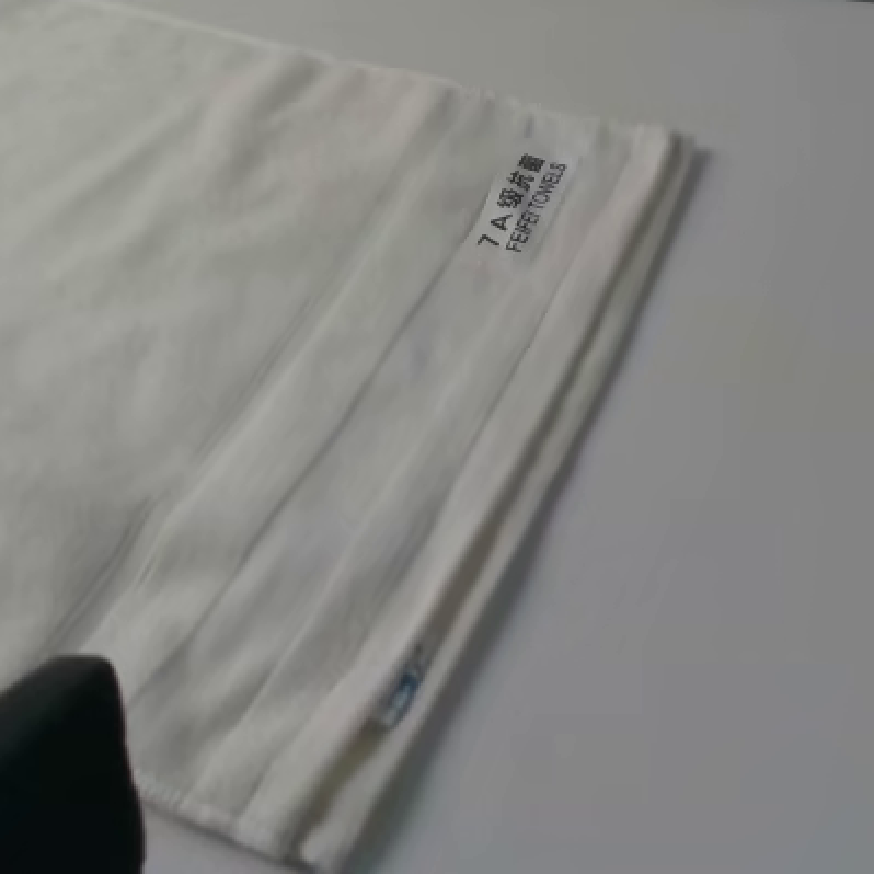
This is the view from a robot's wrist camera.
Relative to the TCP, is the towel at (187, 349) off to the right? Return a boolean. False
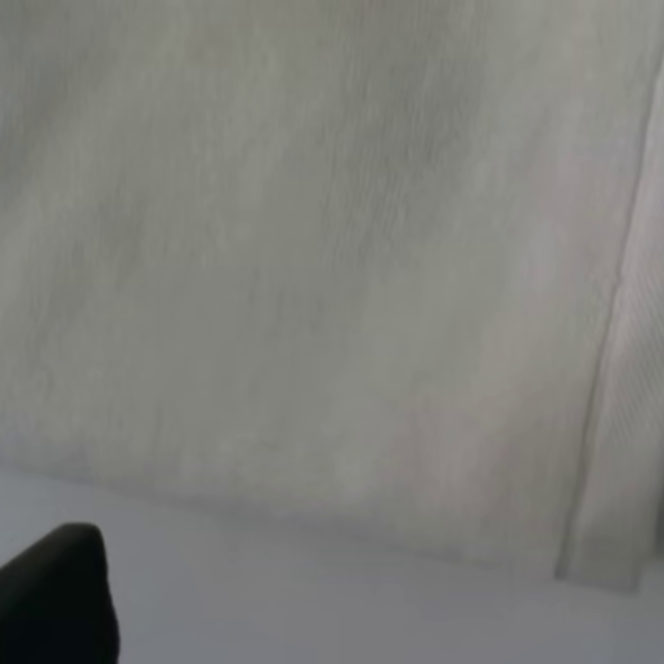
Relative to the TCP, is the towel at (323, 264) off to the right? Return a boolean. False
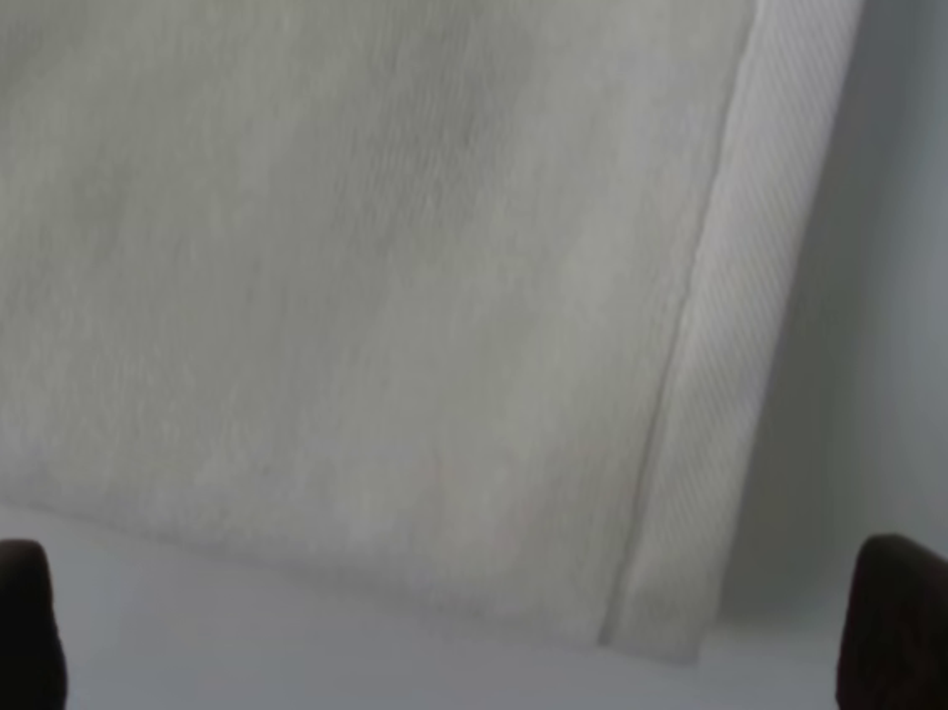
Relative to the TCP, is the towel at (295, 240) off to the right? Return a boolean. False
